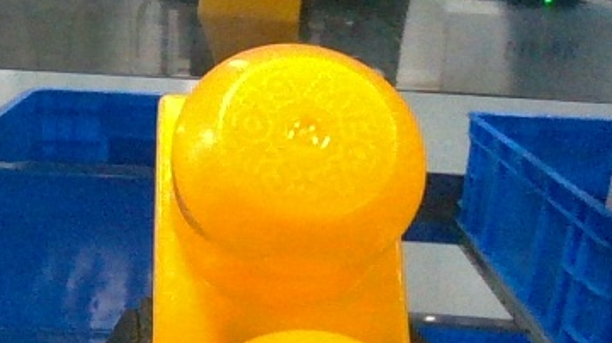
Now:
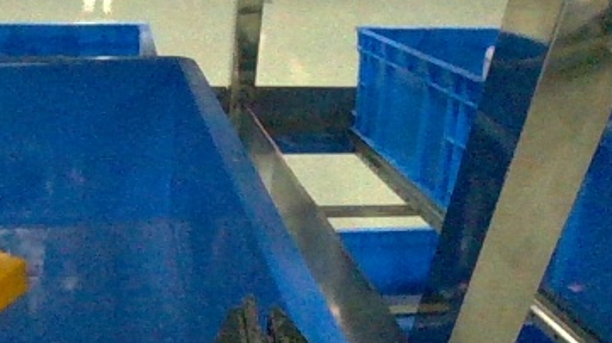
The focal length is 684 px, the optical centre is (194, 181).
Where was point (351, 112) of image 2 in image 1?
[456, 203]
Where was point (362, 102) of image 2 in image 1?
[470, 196]
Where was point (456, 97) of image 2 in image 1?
[579, 225]
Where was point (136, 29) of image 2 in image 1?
hidden
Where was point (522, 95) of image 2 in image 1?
out of view
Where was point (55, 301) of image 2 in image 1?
out of view
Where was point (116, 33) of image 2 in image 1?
hidden
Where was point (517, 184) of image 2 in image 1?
out of view
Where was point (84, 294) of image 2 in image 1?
out of view
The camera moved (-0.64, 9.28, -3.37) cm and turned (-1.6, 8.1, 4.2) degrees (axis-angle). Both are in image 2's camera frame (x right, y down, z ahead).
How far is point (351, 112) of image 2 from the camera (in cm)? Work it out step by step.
In image 1: (456, 203)
Lens distortion: small
Without the rotation = (456, 203) rotated by (1.6, -8.1, -4.2) degrees = (350, 168)
Shift in y = 168 - 112 = 56 px
Pixels from centre = 168 - 181 = -13 px
Depth = (focal length · move down - pixels from centre · move ahead) / shift = (684 · 9.28 - (-13) · (-3.37)) / 56 = (6347.52 - 43.81) / 56 = 6303.71 / 56 = 112.6 cm
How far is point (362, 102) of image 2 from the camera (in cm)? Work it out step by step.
In image 1: (470, 196)
Lens distortion: small
Without the rotation = (470, 196) rotated by (1.6, -8.1, -4.2) degrees = (363, 161)
Shift in y = 161 - 102 = 59 px
Pixels from centre = 161 - 181 = -20 px
Depth = (focal length · move down - pixels from centre · move ahead) / shift = (684 · 9.28 - (-20) · (-3.37)) / 59 = (6347.52 - 67.4) / 59 = 6280.12 / 59 = 106.4 cm
